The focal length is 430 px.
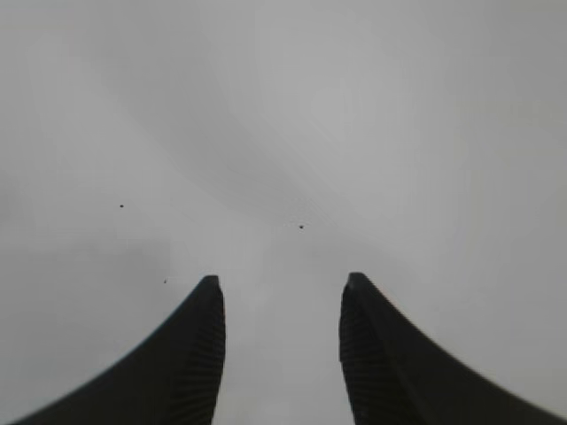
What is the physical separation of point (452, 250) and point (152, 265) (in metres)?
0.187

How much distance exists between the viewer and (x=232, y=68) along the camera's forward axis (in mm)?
241

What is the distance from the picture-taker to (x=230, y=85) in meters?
0.241

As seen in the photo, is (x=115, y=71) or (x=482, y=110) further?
(x=482, y=110)

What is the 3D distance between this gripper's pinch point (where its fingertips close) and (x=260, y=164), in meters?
0.137

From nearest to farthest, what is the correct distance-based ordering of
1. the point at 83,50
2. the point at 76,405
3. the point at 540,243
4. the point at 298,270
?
the point at 76,405 → the point at 83,50 → the point at 298,270 → the point at 540,243

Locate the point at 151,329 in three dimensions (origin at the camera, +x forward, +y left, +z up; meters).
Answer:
(0.248, 0.076, -0.076)

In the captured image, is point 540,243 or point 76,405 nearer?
point 76,405

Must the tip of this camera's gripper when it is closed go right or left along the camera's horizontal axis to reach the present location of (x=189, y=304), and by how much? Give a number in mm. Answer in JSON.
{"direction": "left", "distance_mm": 21}

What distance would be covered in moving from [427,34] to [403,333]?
226mm

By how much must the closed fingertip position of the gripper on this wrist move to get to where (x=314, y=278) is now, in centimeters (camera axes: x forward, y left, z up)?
(14.5, -1.9, -2.5)

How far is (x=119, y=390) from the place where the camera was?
6.8 centimetres

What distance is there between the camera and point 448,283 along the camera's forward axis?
28.6cm

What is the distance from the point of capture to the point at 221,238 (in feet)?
0.821

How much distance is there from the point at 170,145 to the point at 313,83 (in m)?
0.088

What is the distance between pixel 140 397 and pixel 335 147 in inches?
8.19

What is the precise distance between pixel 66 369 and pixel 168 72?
0.565 ft

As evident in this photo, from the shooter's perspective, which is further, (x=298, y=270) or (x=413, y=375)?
(x=298, y=270)

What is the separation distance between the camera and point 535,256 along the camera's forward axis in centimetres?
29.8

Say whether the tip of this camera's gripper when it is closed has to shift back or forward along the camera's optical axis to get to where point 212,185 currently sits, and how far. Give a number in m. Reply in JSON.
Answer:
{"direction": "forward", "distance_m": 0.124}

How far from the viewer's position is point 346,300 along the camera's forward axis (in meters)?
0.110

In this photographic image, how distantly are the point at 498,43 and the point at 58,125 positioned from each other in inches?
10.29

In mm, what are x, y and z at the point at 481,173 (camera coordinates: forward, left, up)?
(282, -126, 15)

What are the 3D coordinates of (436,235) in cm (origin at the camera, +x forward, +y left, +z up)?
(28.0, -9.7, -2.5)

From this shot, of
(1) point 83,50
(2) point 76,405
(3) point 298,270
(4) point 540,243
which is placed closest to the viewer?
(2) point 76,405

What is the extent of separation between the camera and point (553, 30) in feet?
0.927

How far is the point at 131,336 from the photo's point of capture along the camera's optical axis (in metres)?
0.246
